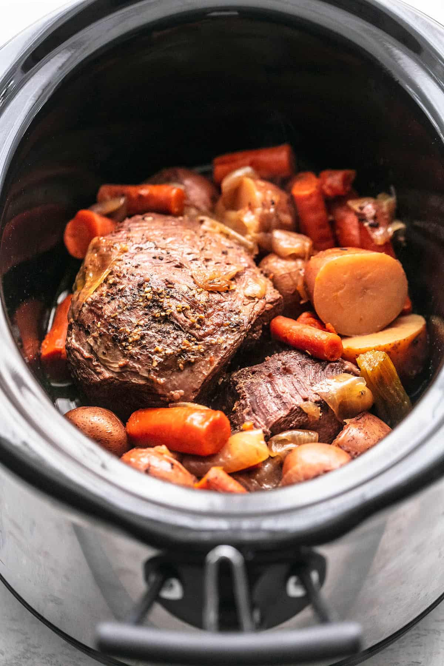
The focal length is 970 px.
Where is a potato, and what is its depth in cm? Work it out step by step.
Pixel: (355, 289)
Edges: (305, 276), (404, 301)
Size in pixels = sqrt((404 - 305)^2 + (301 - 276)^2) = 102 px
Actual size ≈ 6.4 cm
Distance from the camera = focal length * actual size / size in pixels = 970 * 6.4 / 102 = 60.9 cm
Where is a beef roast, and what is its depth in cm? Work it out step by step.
Pixel: (162, 312)
Edges: (76, 377), (241, 248)
Size in pixels = sqrt((241 - 76)^2 + (377 - 248)^2) = 209 px
Actual size ≈ 12.2 cm
Distance from the camera = focal length * actual size / size in pixels = 970 * 12.2 / 209 = 56.6 cm
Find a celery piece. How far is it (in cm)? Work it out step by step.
Pixel: (384, 386)
Edges: (369, 352), (400, 420)
Size in pixels = sqrt((400 - 369)^2 + (420 - 352)^2) = 75 px
Actual size ≈ 4.5 cm
Distance from the camera = focal length * actual size / size in pixels = 970 * 4.5 / 75 = 58.2 cm
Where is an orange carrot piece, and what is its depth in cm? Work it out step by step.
Pixel: (180, 429)
Edges: (126, 426), (230, 432)
Size in pixels = sqrt((230 - 126)^2 + (432 - 426)^2) = 104 px
Actual size ≈ 5.7 cm
Distance from the camera = focal length * actual size / size in pixels = 970 * 5.7 / 104 = 53.2 cm
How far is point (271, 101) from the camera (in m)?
0.667
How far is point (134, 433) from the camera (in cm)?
55.9
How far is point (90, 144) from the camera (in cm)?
63.9
